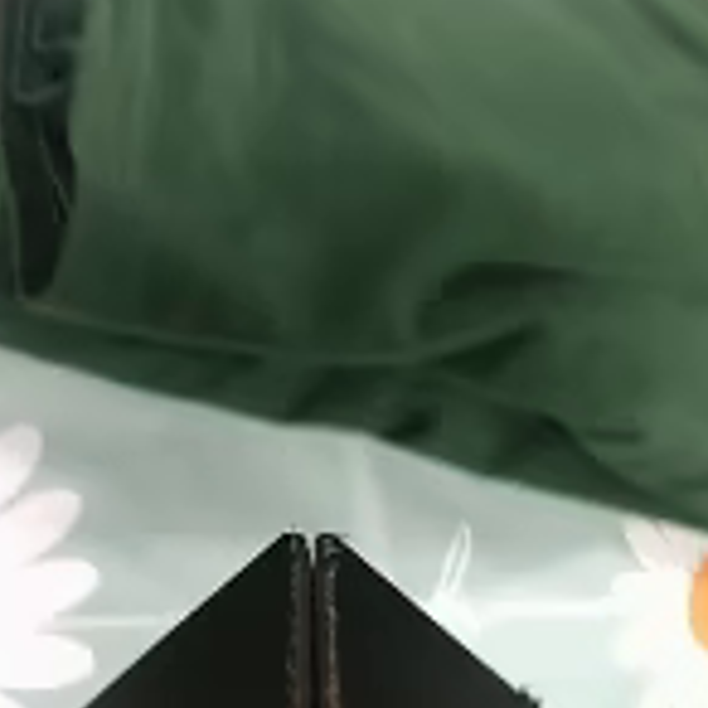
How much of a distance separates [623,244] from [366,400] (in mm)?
117

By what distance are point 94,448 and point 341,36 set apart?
13.5cm

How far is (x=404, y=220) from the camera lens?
13.60 inches

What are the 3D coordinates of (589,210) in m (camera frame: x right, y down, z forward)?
(0.078, -0.048, 0.393)

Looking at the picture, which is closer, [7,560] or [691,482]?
[7,560]

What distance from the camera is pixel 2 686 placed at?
0.906 ft

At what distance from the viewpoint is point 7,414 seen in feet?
0.93

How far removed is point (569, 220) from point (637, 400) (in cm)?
7.1

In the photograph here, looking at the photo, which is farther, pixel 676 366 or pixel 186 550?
pixel 676 366

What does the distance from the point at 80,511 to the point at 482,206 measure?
15.5 cm

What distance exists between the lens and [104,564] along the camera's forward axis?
294 millimetres

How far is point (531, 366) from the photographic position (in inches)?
15.08

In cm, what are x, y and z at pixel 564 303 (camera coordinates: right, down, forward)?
(7.0, -1.7, 38.9)

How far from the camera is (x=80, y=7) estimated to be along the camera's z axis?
29.5cm

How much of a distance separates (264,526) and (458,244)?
0.343 feet

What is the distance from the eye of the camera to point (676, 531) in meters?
0.43

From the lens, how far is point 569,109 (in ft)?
1.28

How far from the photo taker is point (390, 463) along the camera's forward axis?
1.154ft

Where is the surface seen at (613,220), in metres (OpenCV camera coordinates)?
(0.088, -0.045, 0.400)
